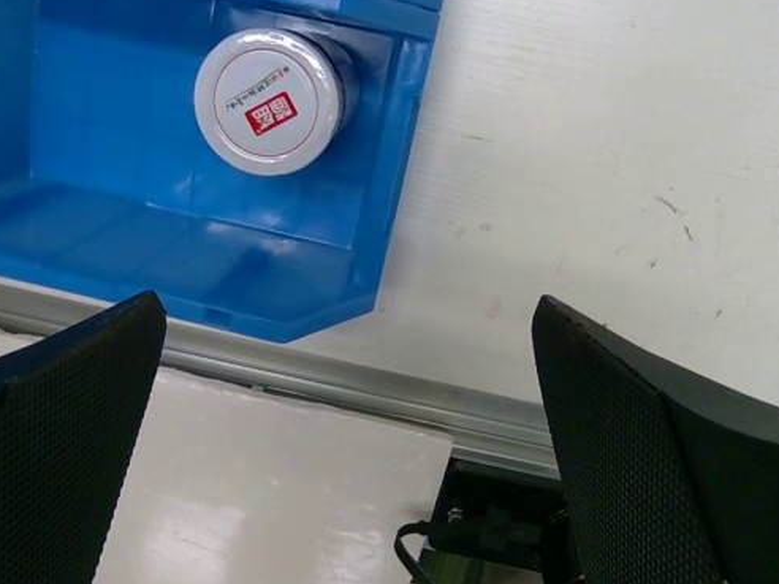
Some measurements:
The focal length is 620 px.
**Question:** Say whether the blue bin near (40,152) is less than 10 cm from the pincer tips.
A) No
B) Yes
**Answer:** A)

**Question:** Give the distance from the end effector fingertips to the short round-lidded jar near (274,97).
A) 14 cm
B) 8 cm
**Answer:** A)

